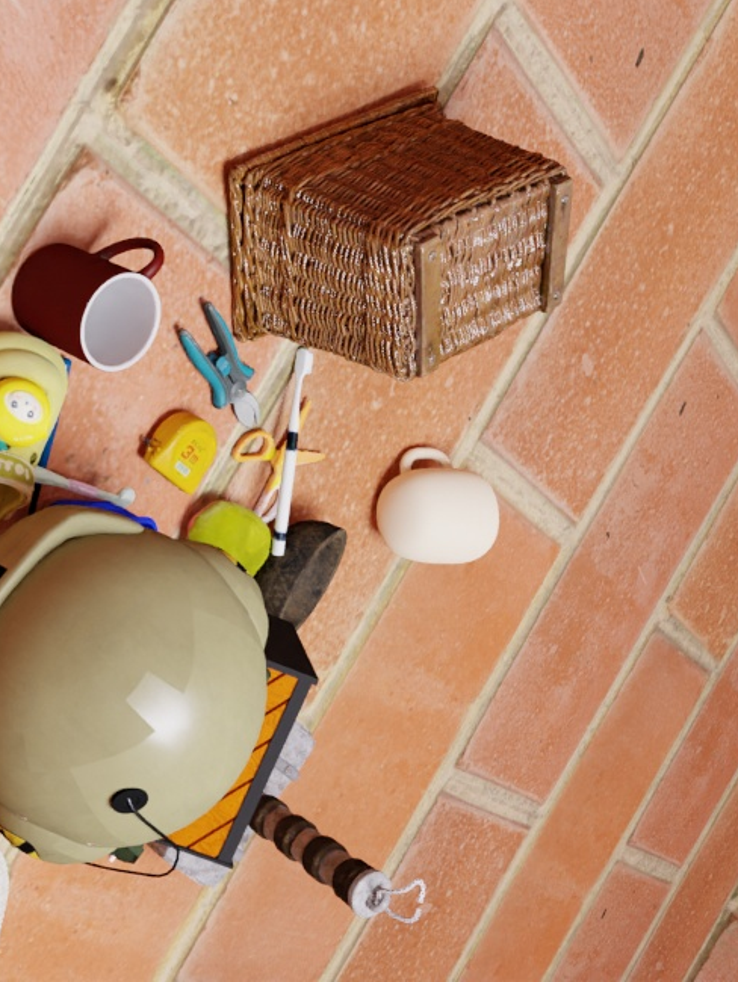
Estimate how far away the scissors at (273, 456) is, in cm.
127.2
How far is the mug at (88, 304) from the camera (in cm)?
100.3
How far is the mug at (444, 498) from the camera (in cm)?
139.7
